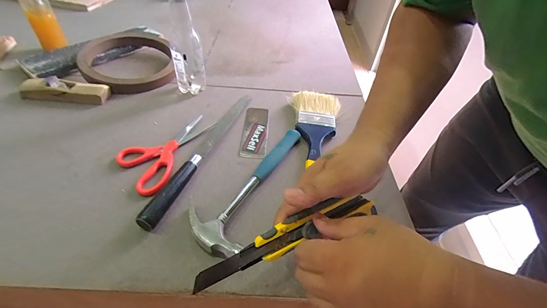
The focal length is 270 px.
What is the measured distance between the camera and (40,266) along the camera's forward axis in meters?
0.296

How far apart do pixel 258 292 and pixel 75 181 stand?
0.980ft

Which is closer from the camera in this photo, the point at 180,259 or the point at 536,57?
the point at 536,57

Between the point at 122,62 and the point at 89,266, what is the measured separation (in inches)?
18.81

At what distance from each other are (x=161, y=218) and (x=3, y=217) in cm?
19.2

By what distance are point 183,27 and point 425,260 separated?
0.510 meters

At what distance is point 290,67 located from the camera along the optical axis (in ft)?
2.143

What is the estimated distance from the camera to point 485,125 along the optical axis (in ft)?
1.482

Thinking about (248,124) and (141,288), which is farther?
(248,124)

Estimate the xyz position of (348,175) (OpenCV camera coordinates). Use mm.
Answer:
(69, 20, 251)

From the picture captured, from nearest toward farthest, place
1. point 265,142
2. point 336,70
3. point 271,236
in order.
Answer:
1. point 271,236
2. point 265,142
3. point 336,70

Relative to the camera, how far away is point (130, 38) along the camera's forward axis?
0.624m

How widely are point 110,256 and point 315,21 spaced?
0.812m

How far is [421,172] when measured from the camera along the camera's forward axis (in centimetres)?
57.7

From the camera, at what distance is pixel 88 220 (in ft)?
1.109

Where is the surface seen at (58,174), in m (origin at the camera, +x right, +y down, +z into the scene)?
(-0.308, 0.030, 0.390)

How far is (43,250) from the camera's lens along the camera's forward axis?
30.9 centimetres

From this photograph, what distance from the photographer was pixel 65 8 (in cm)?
80.7

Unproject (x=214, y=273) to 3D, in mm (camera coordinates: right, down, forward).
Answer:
(-55, 111, 252)

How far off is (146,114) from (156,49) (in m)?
0.238

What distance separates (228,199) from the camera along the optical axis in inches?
15.15

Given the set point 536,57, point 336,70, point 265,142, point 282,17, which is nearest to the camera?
point 536,57

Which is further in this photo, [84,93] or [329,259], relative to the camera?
[84,93]
